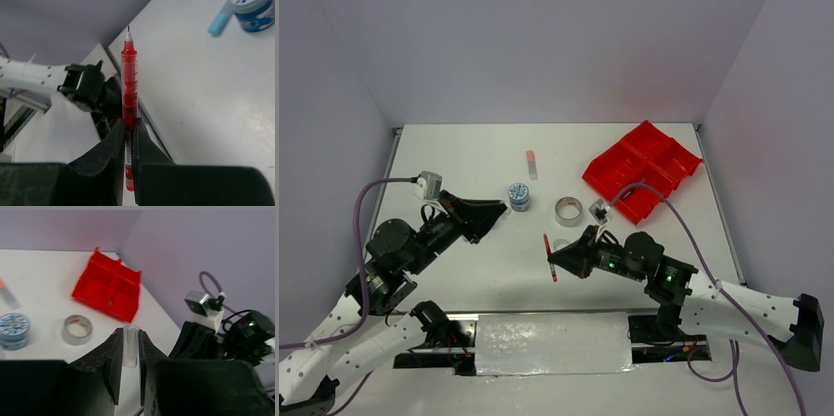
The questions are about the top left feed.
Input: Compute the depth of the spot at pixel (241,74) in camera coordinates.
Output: 37.3 cm
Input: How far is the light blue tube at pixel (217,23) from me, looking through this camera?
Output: 43.2 cm
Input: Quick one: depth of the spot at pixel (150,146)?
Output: 9.6 cm
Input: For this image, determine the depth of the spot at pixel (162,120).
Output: 44.1 cm
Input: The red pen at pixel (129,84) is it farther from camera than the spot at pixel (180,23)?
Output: no
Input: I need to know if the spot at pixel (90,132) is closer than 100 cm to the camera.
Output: yes
